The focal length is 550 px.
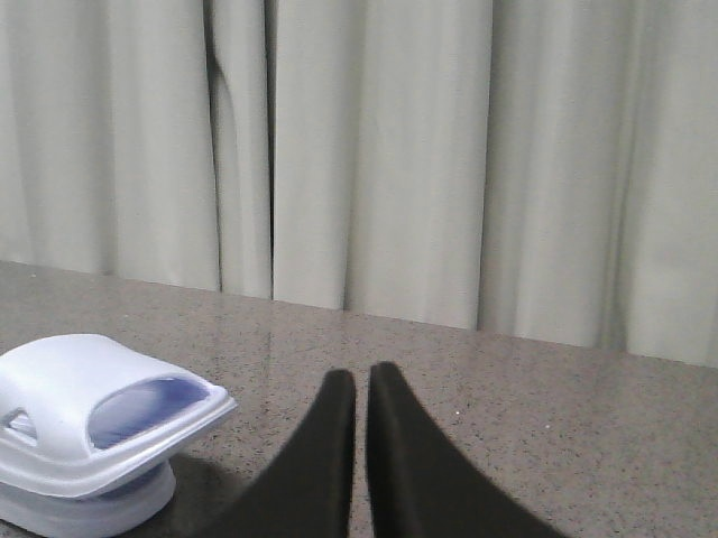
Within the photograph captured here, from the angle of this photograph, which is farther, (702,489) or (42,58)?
(42,58)

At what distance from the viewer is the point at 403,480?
0.073 meters

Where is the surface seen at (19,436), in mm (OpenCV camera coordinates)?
(-167, 87, 269)

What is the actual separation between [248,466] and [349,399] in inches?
12.21

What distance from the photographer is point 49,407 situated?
0.265 m

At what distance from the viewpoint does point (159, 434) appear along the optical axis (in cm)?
24.5

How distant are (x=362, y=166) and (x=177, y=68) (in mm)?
256

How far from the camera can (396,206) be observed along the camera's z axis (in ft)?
2.238

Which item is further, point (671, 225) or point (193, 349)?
point (671, 225)

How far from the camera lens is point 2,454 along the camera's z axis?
0.889 feet

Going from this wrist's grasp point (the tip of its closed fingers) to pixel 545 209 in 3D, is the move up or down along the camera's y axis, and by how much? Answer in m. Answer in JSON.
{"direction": "up", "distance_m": 0.086}

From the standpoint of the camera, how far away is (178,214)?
2.379ft

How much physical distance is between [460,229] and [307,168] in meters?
0.198

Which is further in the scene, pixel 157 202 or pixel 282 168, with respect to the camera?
pixel 157 202

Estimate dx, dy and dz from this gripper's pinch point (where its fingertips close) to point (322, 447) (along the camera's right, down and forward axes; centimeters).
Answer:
(-0.7, -0.3, -3.5)

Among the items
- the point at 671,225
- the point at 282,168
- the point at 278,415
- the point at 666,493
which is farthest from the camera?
the point at 282,168

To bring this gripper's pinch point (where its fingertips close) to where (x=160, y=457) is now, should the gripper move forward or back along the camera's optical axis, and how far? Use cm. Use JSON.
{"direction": "forward", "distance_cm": 12.8}

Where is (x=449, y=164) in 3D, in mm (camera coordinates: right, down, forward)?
(98, -106, 625)

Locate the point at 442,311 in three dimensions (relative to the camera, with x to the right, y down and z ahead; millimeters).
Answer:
(96, 66, 667)

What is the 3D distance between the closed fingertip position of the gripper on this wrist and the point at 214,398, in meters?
0.184

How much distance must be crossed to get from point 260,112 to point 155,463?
50.5 centimetres

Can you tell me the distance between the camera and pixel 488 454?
1.348 ft

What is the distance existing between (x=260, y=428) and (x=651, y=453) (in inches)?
11.85

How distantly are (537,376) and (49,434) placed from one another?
432 mm

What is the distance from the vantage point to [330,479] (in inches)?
2.89

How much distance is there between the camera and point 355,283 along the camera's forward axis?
0.716 metres

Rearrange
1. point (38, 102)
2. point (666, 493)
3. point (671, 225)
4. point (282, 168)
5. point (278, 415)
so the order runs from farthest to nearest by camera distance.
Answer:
1. point (38, 102)
2. point (282, 168)
3. point (671, 225)
4. point (278, 415)
5. point (666, 493)
